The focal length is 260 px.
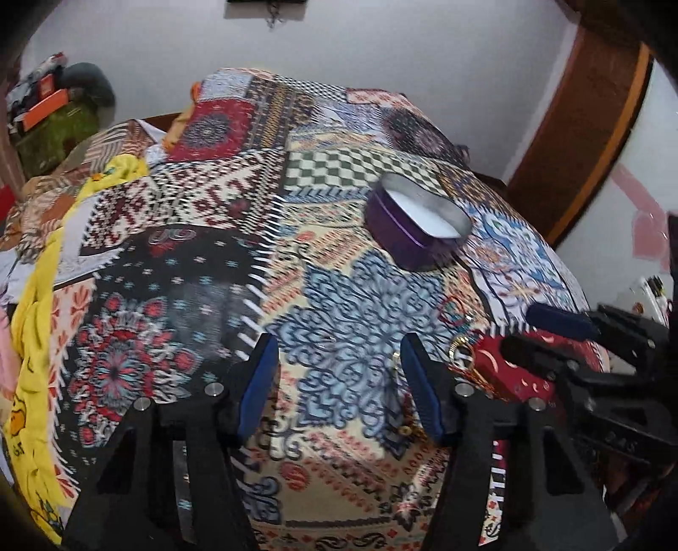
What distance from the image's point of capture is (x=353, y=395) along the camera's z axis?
13.4cm

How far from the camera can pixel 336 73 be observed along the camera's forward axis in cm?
112.4

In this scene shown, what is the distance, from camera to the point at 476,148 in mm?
1642

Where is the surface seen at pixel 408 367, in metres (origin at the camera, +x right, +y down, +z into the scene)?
(0.028, 0.039, 0.099)

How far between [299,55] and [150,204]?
134.2 cm

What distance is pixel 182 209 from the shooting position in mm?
197

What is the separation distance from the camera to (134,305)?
120mm

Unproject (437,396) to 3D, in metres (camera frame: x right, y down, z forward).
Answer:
(0.031, 0.039, 0.072)

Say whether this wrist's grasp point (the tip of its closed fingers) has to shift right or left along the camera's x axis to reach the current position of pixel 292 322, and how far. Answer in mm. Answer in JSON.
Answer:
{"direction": "left", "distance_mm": 28}

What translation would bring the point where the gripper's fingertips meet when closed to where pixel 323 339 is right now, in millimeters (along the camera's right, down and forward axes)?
(-10, 4, 21)

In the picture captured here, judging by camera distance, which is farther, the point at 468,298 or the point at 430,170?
the point at 430,170

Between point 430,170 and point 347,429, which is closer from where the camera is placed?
point 347,429

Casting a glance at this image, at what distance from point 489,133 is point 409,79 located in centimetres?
79.9

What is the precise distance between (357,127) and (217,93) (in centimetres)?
36.4

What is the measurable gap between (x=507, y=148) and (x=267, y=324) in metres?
2.33

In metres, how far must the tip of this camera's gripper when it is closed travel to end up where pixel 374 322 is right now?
0.04

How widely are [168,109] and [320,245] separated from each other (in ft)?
5.10

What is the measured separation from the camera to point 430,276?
0.19m

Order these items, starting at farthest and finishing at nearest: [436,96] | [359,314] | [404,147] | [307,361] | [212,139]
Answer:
[436,96] → [404,147] → [212,139] → [359,314] → [307,361]

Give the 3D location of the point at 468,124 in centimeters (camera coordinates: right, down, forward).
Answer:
(91.5, -105.9, 146.6)

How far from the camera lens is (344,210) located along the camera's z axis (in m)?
0.24

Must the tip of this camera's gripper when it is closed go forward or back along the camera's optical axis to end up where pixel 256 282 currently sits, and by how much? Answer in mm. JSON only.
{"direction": "forward", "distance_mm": 24}

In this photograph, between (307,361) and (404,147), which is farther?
(404,147)

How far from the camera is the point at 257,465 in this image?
0.10 m

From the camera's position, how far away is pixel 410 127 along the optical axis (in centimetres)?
65.7

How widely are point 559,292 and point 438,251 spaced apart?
22.0cm

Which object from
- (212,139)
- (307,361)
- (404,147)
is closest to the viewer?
(307,361)
